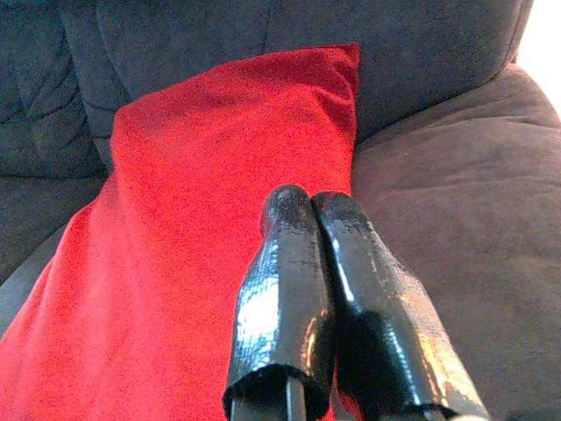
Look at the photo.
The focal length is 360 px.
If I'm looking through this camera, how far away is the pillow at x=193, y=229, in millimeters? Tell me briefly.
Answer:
The pillow at x=193, y=229 sits 322 millimeters from the camera.
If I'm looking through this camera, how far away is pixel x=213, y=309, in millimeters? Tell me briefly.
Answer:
Pixel x=213, y=309 sits 256 millimeters from the camera.
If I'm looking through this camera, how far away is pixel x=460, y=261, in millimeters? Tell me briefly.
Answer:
Pixel x=460, y=261 sits 255 millimeters from the camera.
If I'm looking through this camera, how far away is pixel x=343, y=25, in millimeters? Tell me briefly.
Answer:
Pixel x=343, y=25 sits 404 millimeters from the camera.
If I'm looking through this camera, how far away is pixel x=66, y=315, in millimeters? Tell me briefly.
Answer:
Pixel x=66, y=315 sits 305 millimeters from the camera.
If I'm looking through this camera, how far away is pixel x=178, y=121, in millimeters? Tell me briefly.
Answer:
Pixel x=178, y=121 sits 455 millimeters from the camera.
